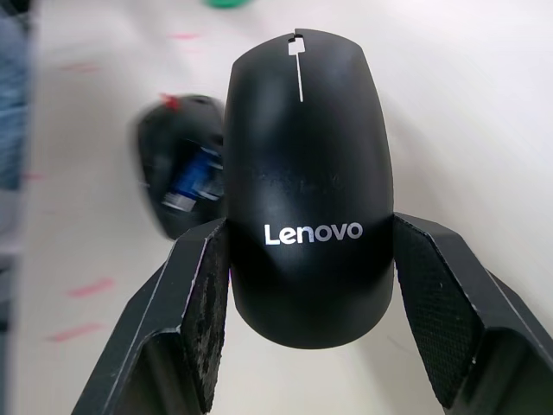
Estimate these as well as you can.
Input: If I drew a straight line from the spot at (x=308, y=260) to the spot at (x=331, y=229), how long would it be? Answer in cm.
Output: 1 cm
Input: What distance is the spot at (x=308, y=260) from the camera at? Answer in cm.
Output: 9 cm
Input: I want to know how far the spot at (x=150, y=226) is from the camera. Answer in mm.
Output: 191 mm
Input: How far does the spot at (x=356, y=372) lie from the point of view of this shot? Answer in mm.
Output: 115 mm
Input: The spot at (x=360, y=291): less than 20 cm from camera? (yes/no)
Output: yes
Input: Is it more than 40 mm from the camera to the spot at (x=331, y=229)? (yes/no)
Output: yes
